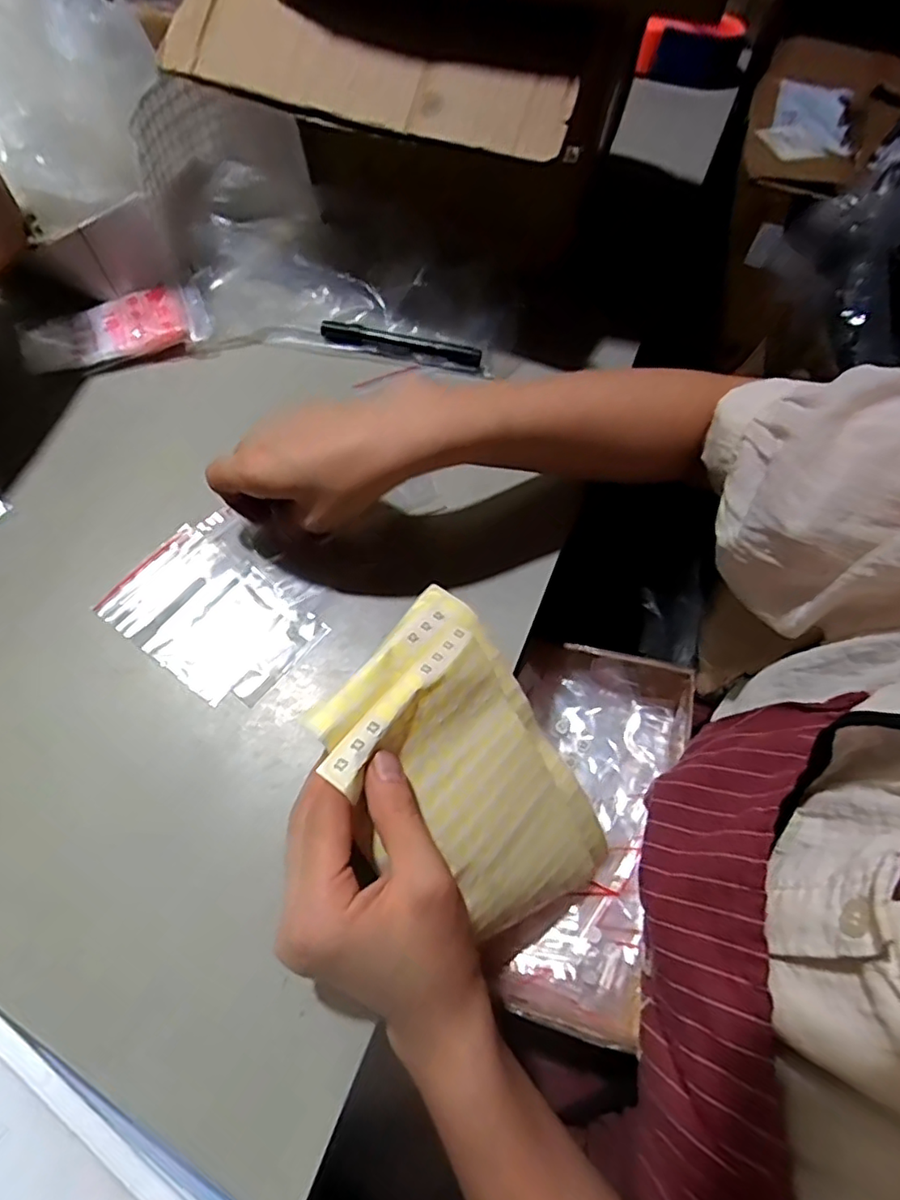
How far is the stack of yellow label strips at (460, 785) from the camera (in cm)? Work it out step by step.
Edges: (365, 663), (583, 890)
Physical span: about 18.3 cm
Span in pixels = sqrt((583 - 365)^2 + (890 - 663)^2) = 315 px
Focal length: about 590 px
Depth = focal length * physical span / span in pixels = 590 * 18.3 / 315 = 34.3 cm
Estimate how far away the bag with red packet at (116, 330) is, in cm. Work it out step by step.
Edges: (24, 361), (205, 306)
Physical span: about 15.5 cm
Span in pixels = sqrt((205 - 24)^2 + (361 - 306)^2) = 189 px
Depth = focal length * physical span / span in pixels = 590 * 15.5 / 189 = 48.4 cm
